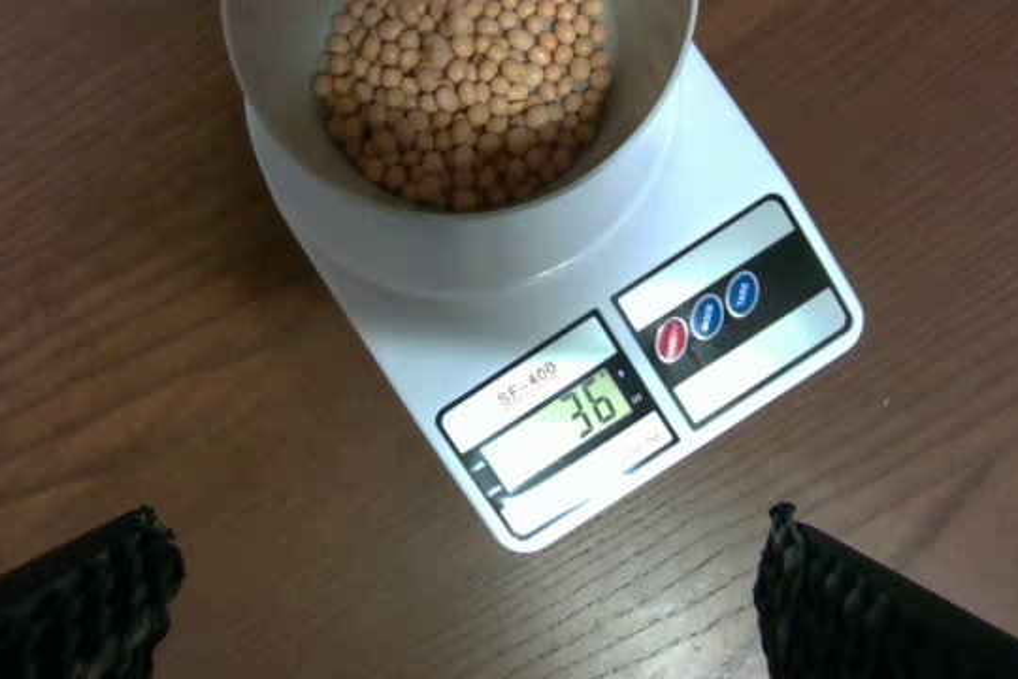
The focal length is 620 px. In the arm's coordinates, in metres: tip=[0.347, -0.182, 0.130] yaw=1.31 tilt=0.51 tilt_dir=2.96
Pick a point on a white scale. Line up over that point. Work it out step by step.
White scale: pixel (574, 376)
Where the gripper would land: (483, 456)
Error right in the image ≈ 0.032 m
Error up in the image ≈ 0.028 m
Image right, in the arm's axes = (cos(yaw), sin(yaw)) = (cos(1.31), sin(1.31)) = (0.258, 0.966)
Image up, in the arm's axes = (-sin(yaw), cos(yaw)) = (-0.966, 0.258)
Move = error right × image right + error up × image up = 0.032 × (0.258, 0.966) + 0.028 × (-0.966, 0.258) = (-0.019, 0.038) m
Goal = tip + move = (0.347, -0.182) + (-0.019, 0.038) = (0.328, -0.144) m
Length of the move = √((-0.019)² + 0.038²) = 0.042 m
Lined up before the move (within 0.02 m)? 0.042 ≥ 0.02, so no
